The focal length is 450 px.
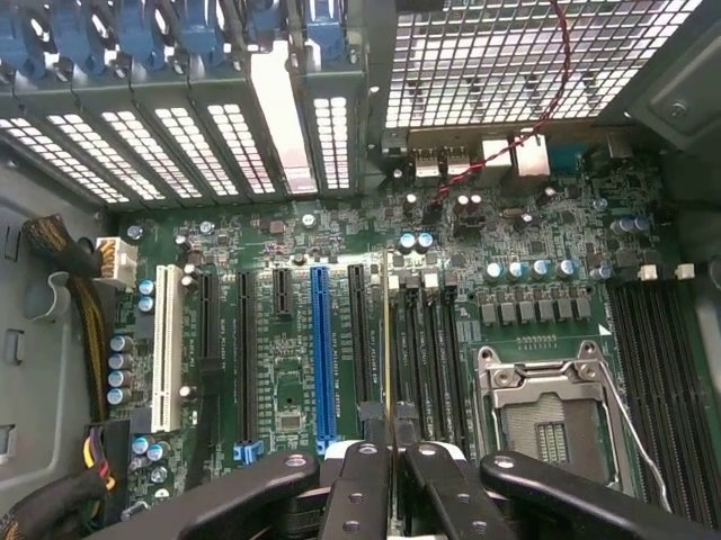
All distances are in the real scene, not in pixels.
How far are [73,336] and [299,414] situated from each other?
0.12 meters

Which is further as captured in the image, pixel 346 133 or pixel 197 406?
pixel 197 406

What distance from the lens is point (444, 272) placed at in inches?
9.91

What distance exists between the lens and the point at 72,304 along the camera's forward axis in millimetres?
223

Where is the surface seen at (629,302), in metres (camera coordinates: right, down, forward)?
(0.151, 0.015, 0.246)

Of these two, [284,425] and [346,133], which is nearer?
[346,133]

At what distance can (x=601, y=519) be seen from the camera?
0.267ft

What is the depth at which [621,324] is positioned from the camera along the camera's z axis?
0.24 m

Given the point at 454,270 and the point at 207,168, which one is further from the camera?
the point at 454,270

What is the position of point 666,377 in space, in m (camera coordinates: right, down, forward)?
(0.164, 0.055, 0.234)

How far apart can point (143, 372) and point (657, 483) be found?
27.5 cm

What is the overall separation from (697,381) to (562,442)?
8.2 cm

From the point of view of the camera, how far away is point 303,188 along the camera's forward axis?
0.25 m

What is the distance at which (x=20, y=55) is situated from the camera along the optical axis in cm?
14.7

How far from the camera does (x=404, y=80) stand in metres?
0.19

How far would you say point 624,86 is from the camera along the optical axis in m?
0.20

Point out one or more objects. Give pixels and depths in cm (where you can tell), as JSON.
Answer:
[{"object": "ram", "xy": [389, 338]}, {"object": "CPU socket", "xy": [549, 412], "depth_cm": 23.2}]

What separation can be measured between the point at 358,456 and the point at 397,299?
141 millimetres
